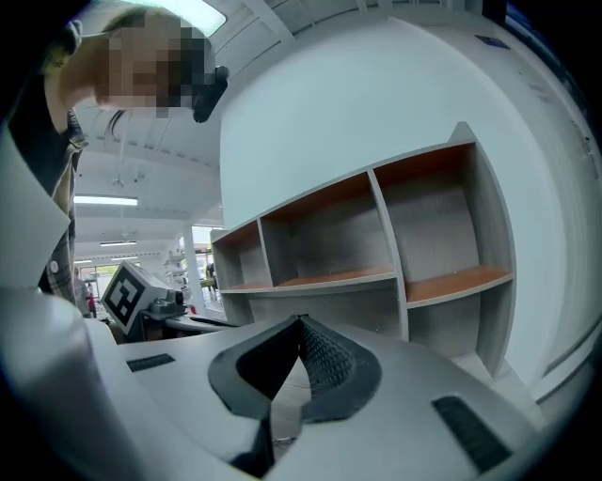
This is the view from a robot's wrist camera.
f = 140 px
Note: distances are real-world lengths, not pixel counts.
The straight-line distance between the point at (405, 254) and the point at (236, 183) is 801 mm.
Comparing the point at (389, 239) and the point at (405, 254), the smaller distance from the camera belongs to the point at (389, 239).
The distance between the lens and the point at (260, 274) is 610 mm.
Out of the point at (312, 367) and the point at (236, 183), closest to the camera is the point at (312, 367).
The point at (301, 216) is at a depth of 474 mm.
From where the picture was taken, the point at (220, 281) is about 570 mm away.
